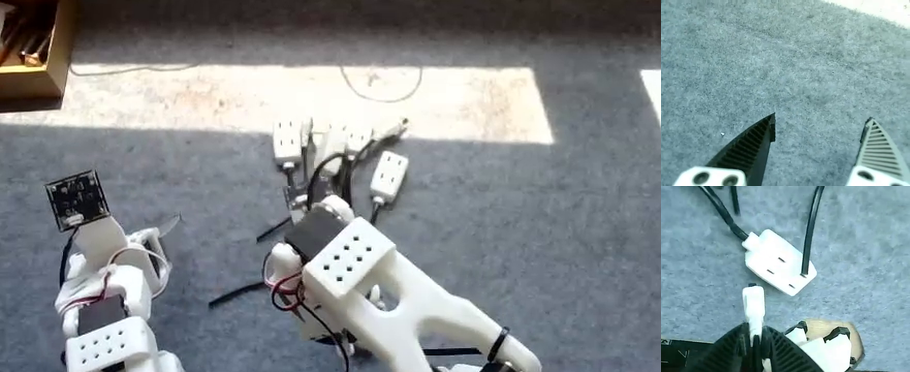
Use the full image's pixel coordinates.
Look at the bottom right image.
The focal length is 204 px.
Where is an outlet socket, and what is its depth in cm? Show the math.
Position in the image: (777, 267)
Opposite edges: (747, 238), (805, 285)
Size in pixels = √((805 - 747)² + (285 - 238)²) = 75 px
Real size ≈ 5.5 cm
Depth = focal length × real size / size in pixels = 204 × 5.5 / 75 = 15.0 cm
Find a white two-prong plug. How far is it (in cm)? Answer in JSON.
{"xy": [753, 301], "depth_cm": 13.8}
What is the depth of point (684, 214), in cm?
13.4
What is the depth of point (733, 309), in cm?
18.6
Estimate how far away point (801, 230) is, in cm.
14.9
